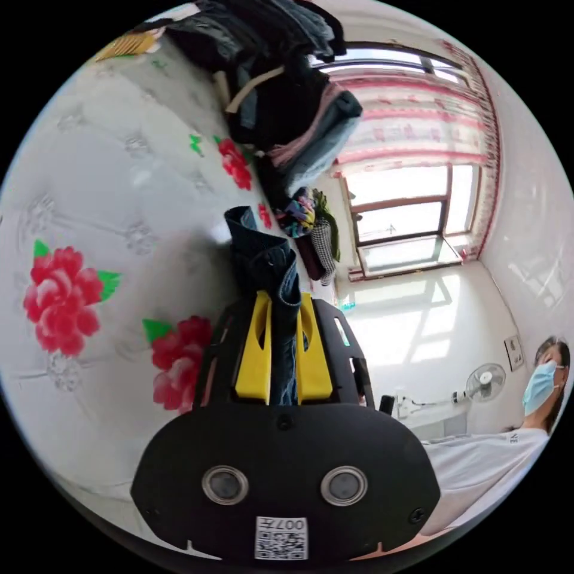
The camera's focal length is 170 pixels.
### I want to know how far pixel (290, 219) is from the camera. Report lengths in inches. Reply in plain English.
Seen from the camera, pixel (290, 219) lies at a depth of 18.9 inches.

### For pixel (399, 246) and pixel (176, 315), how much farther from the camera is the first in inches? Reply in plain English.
Pixel (399, 246) is more remote from the camera than pixel (176, 315) by 74.2 inches.

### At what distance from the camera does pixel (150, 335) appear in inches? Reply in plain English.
Measured from the camera, pixel (150, 335) is 4.5 inches away.

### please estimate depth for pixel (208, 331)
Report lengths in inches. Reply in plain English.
In camera coordinates, pixel (208, 331) has a depth of 7.2 inches.

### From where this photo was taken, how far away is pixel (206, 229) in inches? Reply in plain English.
Pixel (206, 229) is at a depth of 8.1 inches.

